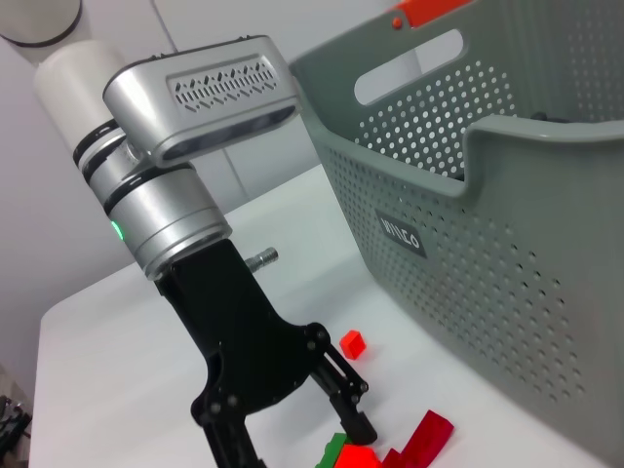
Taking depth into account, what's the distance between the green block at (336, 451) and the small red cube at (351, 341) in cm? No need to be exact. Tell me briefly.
My estimate is 9 centimetres.
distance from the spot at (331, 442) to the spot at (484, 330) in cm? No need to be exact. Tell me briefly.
About 11 centimetres.
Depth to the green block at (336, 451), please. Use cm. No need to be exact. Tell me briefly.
The depth is 34 centimetres.
